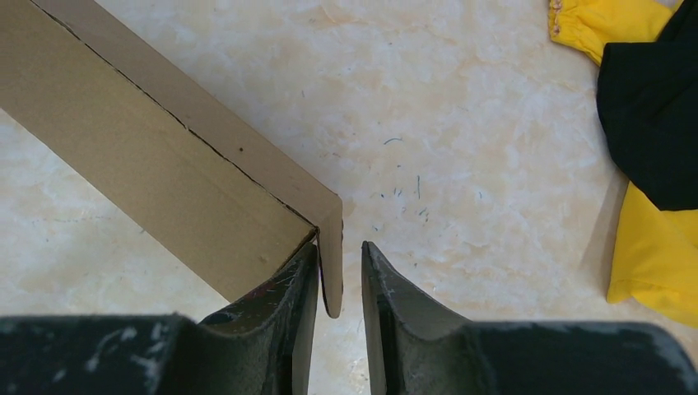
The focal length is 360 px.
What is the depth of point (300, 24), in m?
0.377
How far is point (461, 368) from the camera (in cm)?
3.8
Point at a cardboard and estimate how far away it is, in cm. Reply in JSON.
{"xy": [219, 195], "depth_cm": 15.7}
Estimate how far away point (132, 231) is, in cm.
33.5
